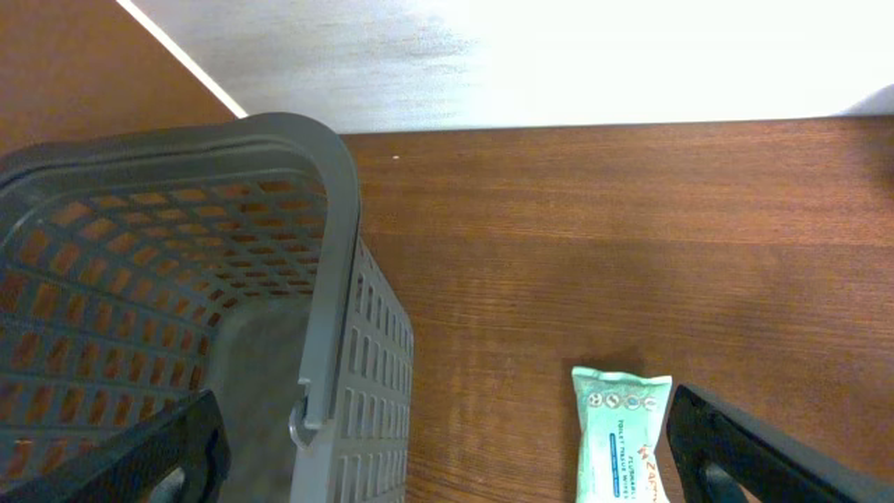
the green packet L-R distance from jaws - Right: 15.2 centimeters.
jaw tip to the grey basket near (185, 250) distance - 40.5 centimeters.
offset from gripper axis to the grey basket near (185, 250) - Left: 24.4 centimeters; down: 11.0 centimeters.
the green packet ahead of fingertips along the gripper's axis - 22.9 centimeters.
